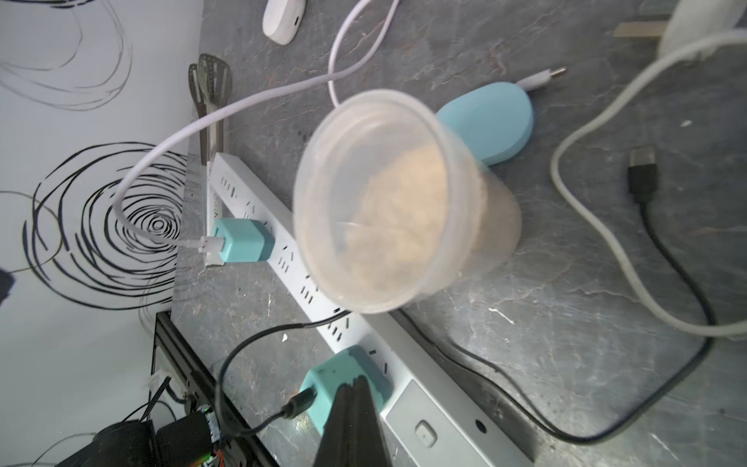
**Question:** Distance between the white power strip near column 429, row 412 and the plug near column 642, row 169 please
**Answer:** 7.1 inches.

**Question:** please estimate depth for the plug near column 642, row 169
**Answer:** 5.7 inches.

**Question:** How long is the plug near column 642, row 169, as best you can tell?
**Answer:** 1.2 inches.

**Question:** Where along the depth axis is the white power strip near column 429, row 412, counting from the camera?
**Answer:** 6.5 inches.

